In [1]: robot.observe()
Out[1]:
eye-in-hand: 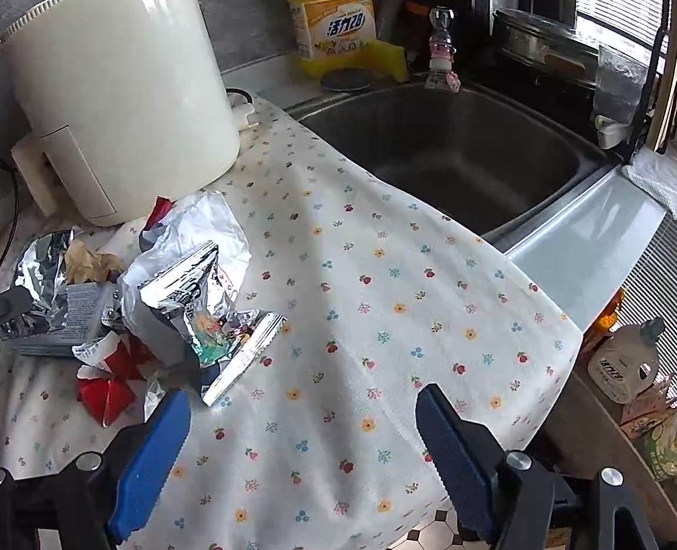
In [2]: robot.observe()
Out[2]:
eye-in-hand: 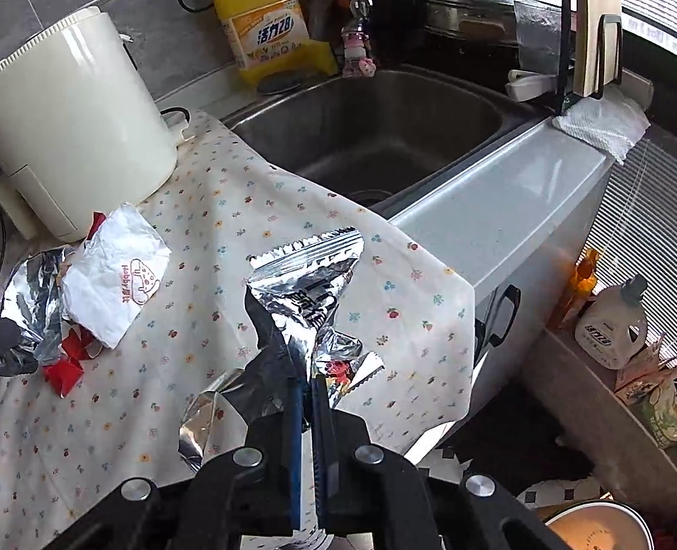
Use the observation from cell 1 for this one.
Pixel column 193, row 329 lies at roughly 18 centimetres from the camera.
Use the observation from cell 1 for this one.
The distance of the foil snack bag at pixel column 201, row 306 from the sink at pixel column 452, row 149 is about 50 centimetres.
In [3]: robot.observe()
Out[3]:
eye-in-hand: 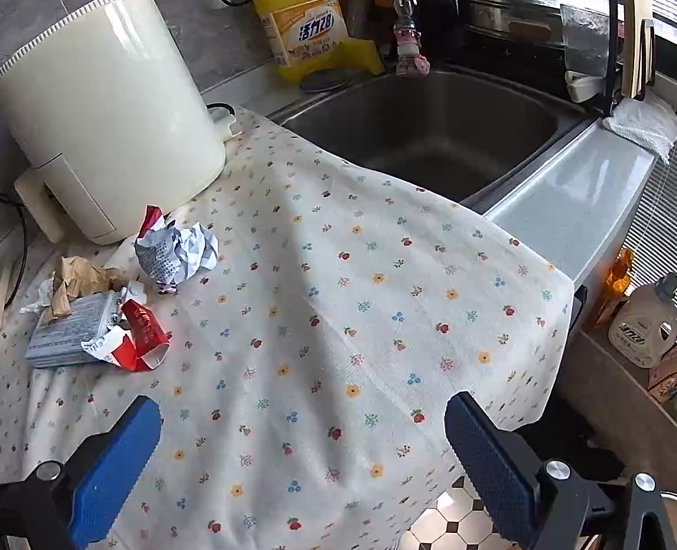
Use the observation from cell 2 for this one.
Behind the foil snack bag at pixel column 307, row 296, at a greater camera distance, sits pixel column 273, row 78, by 41 centimetres.
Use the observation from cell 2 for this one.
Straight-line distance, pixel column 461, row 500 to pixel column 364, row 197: 53 centimetres.
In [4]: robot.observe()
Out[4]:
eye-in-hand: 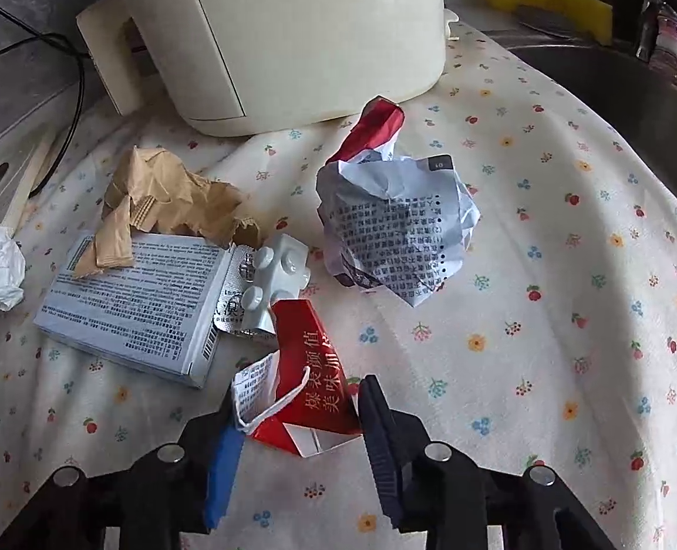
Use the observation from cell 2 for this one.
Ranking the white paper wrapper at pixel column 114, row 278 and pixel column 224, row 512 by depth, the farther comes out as the white paper wrapper at pixel column 114, row 278.
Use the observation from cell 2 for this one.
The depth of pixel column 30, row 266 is 17 centimetres.
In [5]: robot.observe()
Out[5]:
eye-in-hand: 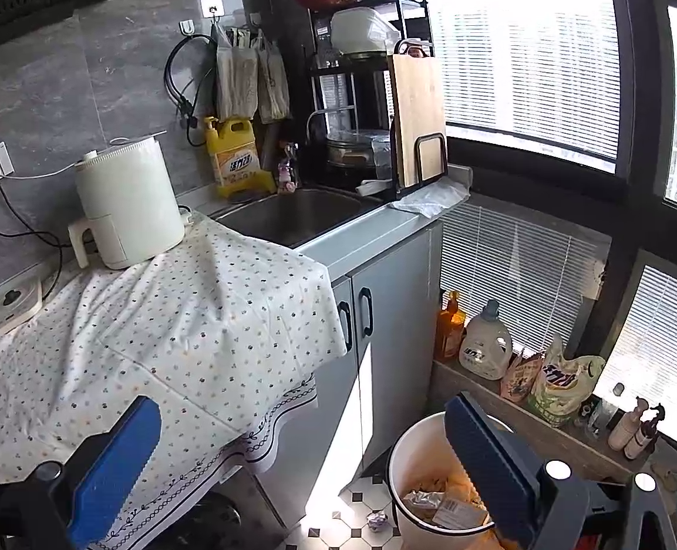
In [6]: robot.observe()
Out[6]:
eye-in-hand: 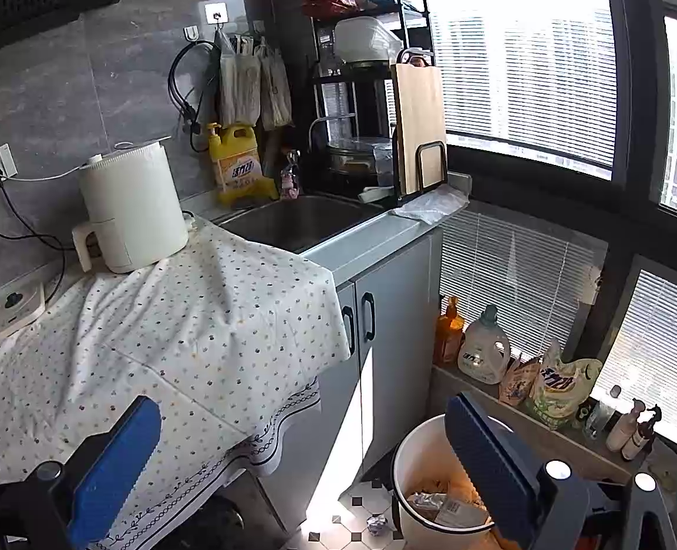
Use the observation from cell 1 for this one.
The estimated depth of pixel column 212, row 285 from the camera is 22 centimetres.
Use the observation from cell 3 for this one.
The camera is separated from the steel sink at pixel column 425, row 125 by 56 centimetres.
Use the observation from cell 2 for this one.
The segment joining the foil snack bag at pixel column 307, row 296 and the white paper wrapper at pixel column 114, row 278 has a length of 21 centimetres.
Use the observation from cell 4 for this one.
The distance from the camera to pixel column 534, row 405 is 12 centimetres.
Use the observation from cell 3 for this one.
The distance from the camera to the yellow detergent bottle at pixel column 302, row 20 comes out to 48 centimetres.
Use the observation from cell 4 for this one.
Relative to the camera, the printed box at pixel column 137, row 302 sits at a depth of 14 centimetres.
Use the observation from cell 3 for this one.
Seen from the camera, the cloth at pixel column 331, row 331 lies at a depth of 22 centimetres.
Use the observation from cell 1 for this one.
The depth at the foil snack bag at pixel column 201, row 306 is 20 centimetres.
